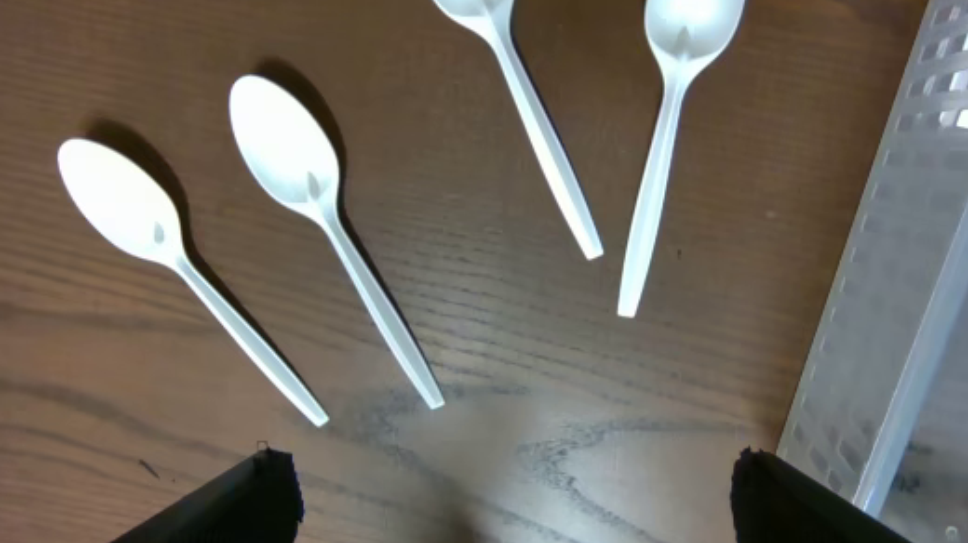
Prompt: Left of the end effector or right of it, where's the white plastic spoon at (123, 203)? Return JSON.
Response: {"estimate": "left"}

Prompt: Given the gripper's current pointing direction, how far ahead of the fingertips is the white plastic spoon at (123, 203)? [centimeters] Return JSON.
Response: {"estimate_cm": 18.3}

